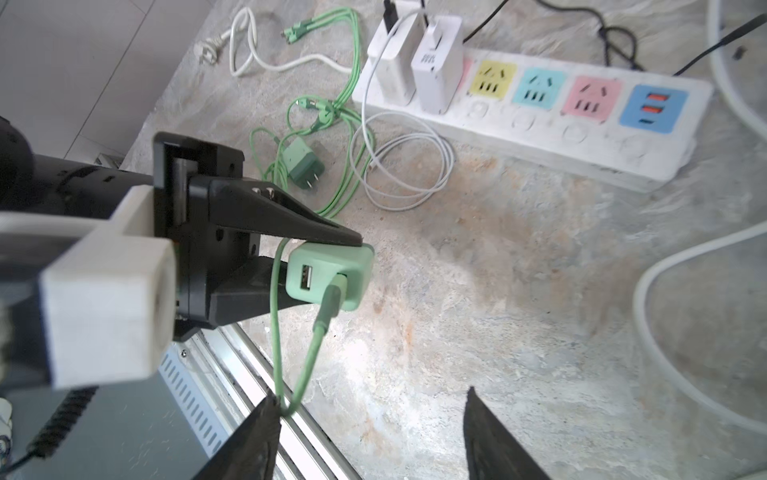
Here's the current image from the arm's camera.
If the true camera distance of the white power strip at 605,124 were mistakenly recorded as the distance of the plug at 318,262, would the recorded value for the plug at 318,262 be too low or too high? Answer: too high
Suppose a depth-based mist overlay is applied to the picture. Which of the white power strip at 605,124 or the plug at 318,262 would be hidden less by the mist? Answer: the plug
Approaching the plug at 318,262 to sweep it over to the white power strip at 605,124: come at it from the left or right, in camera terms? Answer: left
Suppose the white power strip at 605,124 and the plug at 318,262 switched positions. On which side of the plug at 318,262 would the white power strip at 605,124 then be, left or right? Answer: left
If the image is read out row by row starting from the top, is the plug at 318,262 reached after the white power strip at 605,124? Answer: yes
